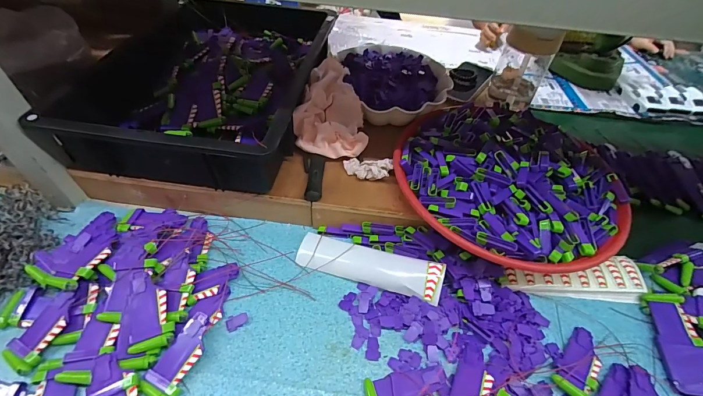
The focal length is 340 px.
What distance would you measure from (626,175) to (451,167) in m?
0.38

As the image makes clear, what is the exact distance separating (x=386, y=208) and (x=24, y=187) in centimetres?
52.0

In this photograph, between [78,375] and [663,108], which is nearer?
[78,375]

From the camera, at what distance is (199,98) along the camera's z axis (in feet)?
1.76

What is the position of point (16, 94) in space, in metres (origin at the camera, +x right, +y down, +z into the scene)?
(-0.391, -0.121, 0.392)

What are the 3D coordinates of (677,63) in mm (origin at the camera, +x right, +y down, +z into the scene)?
(983, -407, 1014)

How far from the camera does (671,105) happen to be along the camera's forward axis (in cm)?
77.1

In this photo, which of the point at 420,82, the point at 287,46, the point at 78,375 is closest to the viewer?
the point at 78,375

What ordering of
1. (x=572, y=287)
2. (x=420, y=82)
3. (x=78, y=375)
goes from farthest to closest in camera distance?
(x=420, y=82) → (x=572, y=287) → (x=78, y=375)

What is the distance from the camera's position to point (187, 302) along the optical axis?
1.337ft

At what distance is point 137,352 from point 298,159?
30.9 centimetres

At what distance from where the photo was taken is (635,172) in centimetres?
60.1

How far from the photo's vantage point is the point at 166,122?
20.59 inches

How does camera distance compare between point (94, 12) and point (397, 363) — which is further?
point (94, 12)

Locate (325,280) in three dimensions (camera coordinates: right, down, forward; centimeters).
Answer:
(-3.5, 11.1, 44.9)

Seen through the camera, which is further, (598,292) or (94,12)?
(94,12)

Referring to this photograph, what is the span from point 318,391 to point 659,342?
417 millimetres

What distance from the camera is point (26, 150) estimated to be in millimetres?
420

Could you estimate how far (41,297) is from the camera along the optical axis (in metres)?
0.41

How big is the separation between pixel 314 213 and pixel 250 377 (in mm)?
214

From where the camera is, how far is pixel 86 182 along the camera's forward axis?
0.49 meters

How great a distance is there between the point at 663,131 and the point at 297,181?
0.80m

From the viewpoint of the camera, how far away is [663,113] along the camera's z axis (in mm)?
770
